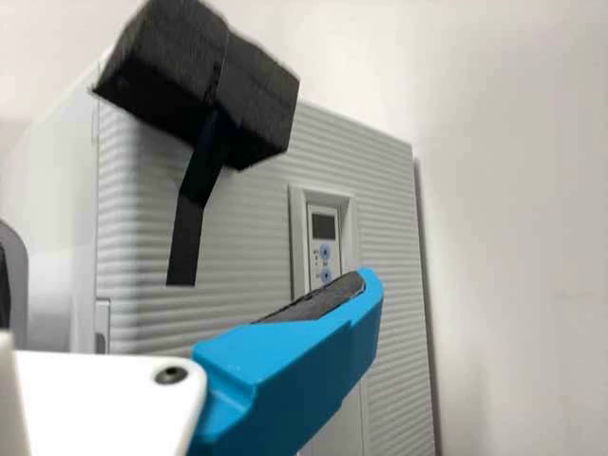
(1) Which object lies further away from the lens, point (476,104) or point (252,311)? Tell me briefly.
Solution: That's point (476,104).
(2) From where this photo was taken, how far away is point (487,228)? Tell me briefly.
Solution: Its depth is about 35.7 cm.
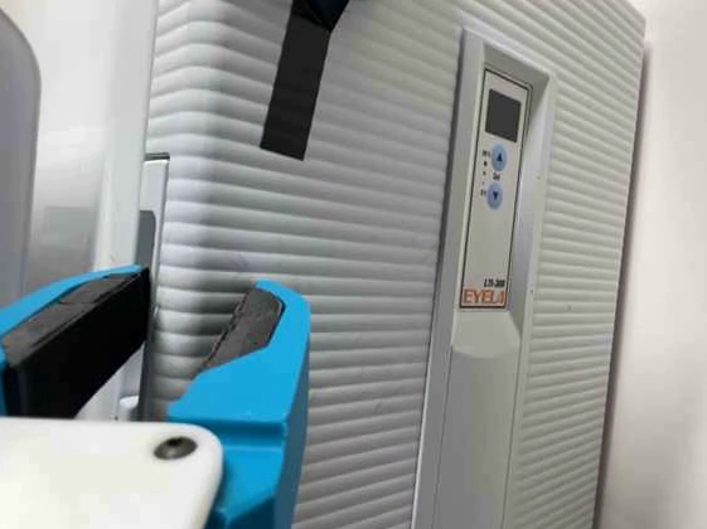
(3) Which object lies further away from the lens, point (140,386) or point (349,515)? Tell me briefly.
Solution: That's point (349,515).
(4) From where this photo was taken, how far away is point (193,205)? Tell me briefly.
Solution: Its depth is about 15.9 cm.
